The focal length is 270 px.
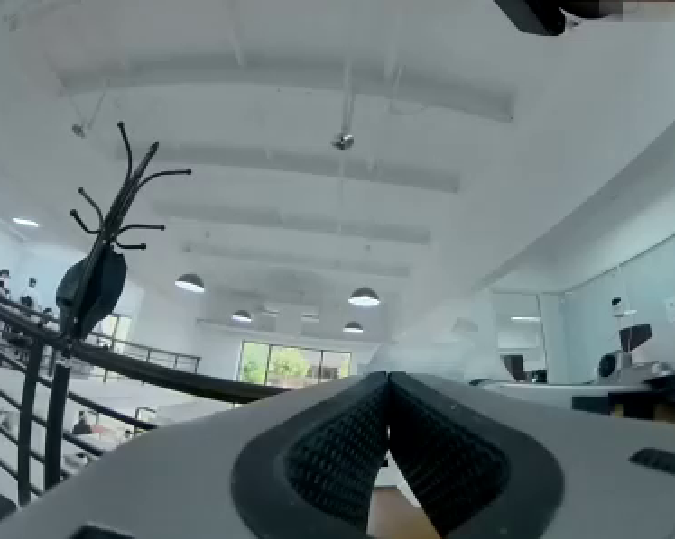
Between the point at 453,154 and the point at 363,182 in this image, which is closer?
the point at 453,154

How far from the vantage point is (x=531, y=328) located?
3925 millimetres

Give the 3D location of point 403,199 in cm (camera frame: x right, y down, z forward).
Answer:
(105.6, -114.8, 424.3)

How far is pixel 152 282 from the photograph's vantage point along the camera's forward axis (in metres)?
5.739

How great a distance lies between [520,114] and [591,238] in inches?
78.79

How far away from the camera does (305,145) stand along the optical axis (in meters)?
3.607

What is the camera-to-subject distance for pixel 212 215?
16.617 feet

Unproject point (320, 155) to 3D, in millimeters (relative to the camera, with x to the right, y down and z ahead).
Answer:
(-280, -1636, 3773)

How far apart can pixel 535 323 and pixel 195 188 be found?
6388mm

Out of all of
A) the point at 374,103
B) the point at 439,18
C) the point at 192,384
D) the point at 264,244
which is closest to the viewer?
the point at 192,384

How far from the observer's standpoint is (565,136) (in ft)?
6.064

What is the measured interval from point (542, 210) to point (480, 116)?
4.235 ft

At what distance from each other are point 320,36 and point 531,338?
17.153 ft

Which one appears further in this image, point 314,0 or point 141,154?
point 141,154

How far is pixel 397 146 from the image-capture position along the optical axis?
3363 mm

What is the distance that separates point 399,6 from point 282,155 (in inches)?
101.58

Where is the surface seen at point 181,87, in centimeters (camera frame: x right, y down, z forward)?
(-199.9, -215.5, 279.3)

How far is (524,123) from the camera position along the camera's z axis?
2462mm

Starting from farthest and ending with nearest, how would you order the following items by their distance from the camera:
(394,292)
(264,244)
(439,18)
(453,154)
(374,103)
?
(394,292) → (264,244) → (453,154) → (374,103) → (439,18)

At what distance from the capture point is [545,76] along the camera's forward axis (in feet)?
6.406

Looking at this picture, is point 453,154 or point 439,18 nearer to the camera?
point 439,18

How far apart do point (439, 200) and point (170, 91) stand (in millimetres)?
4177

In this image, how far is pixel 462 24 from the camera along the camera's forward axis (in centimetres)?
175.6
